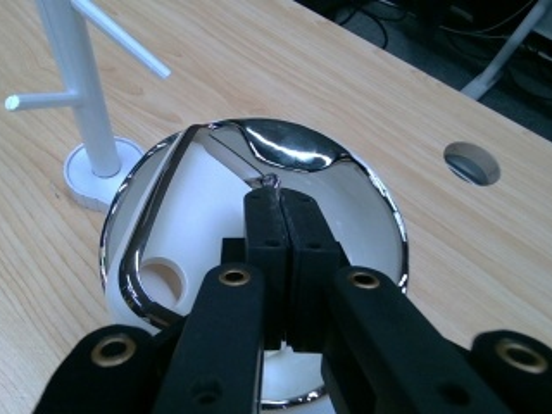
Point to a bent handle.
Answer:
(147, 214)

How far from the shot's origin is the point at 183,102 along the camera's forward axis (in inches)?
12.79

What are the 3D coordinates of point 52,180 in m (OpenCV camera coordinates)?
(-0.163, -0.020, 0.261)

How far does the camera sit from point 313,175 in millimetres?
154

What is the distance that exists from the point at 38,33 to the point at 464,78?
1.582 metres

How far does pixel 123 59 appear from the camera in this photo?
344mm

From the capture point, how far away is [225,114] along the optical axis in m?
0.325

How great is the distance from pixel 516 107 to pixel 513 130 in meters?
1.384

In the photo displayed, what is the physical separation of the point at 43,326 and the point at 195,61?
10.48 inches

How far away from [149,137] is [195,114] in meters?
0.046

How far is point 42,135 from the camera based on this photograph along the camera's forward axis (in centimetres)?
28.1

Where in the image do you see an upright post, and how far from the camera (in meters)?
[85,95], 0.197 meters

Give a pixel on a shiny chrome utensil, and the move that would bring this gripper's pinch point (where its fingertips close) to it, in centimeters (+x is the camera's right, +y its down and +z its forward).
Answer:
(287,147), offset (0.5, -3.0, 4.0)

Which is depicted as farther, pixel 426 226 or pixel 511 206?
pixel 511 206

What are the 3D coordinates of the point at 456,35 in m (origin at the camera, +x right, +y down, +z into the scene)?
(0.785, -0.753, 1.699)

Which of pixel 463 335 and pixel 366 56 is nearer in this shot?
pixel 463 335

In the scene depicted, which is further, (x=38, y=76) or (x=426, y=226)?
(x=38, y=76)

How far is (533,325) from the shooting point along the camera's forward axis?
0.263 m

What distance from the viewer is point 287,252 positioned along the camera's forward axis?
0.270 feet

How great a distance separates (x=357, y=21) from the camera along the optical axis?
164.9 centimetres
